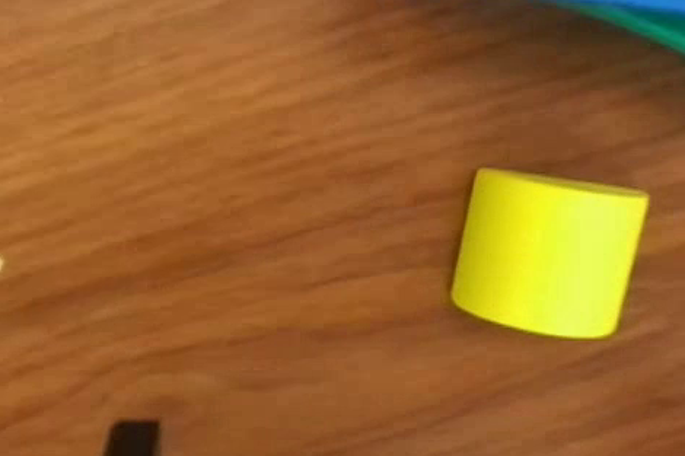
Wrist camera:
**Question:** If the yellow roller were slid sideways to the nearer side edge of the photo, which edge would it reach, left or right?
Options: right | left
**Answer:** right

**Question:** To drag the yellow roller toward the centre of the photo, which way should it be pulled, right or left?
Options: left | right
**Answer:** left

